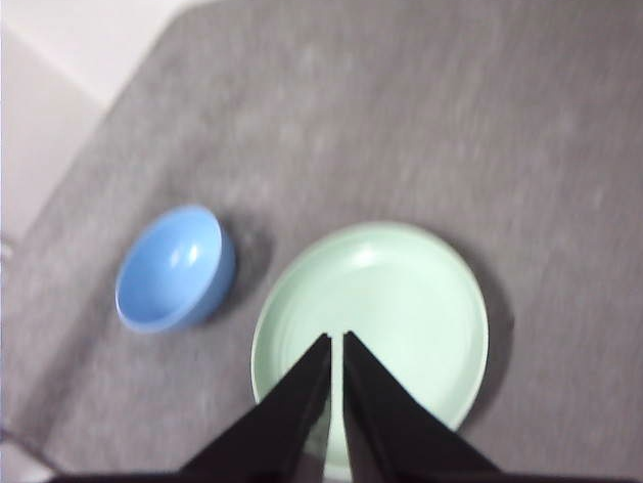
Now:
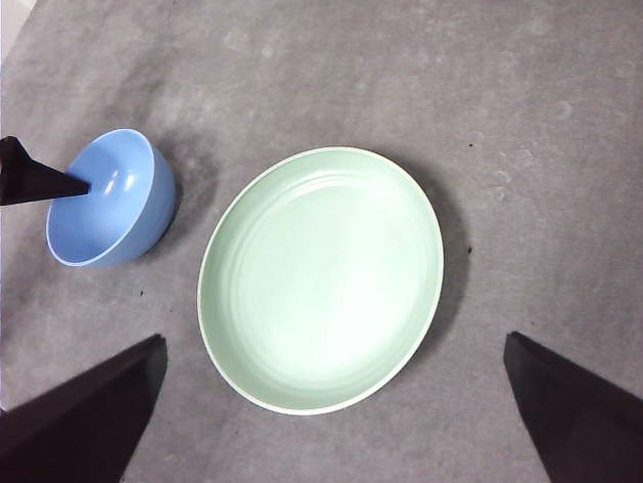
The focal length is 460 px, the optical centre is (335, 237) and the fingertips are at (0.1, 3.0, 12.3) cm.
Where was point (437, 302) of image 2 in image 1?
[484, 369]
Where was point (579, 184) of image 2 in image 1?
[614, 264]
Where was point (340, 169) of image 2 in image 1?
[386, 247]
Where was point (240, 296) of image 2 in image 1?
[290, 362]
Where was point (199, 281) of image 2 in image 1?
[253, 347]
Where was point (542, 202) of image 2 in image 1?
[580, 279]
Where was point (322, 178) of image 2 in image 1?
[369, 255]
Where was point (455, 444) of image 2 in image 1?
out of view
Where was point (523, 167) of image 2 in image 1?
[560, 248]
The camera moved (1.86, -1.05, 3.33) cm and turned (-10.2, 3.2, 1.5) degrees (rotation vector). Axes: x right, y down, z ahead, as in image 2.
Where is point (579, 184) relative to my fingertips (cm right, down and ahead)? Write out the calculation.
Same point in image 1: (614, 264)
Lens distortion: small
Corrected for the turn = (614, 264) rotated by (10.2, -3.2, -1.5) degrees = (581, 175)
Disparity in y = 175 - 184 = -9 px, too small to triangulate
Depth by eye ≈ 30.3 cm
Right of the camera ≈ 15.9 cm
Down from the camera ≈ -3.4 cm
From the fingertips = (right, down, depth) - fingertips = (15.9, -3.4, 30.3) - (0.1, 3.0, 12.3) = (15.8, -6.4, 18.0) cm
Between the fingers? no
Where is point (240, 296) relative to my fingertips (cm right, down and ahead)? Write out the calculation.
Same point in image 1: (290, 362)
Lens distortion: small
Corrected for the turn = (290, 362) rotated by (10.2, -3.2, -1.5) degrees = (268, 279)
Disparity in x = 268 - 240 = 28 px
Pixels from centre = 268 - 335 = -67 px
Depth = (focal length * move right - pixels from centre * move ahead) / disparity = (460 * 1.86 - (-67) * 3.33) / 28 = (855.6 - (-223.11)) / 28 = 1078.71 / 28 = 38.5 cm
Right of the camera = (x - centre x) * depth / focal length = (240 - 335) * 38.5 / 460 = -8.0 cm
Down from the camera = (y - centre y) * depth / focal length = (296 - 237) * 38.5 / 460 = 4.9 cm
From the fingertips = (right, down, depth) - fingertips = (-8.0, 4.9, 38.5) - (0.1, 3.0, 12.3) = (-8.1, 1.9, 26.2) cm
Between the fingers? no
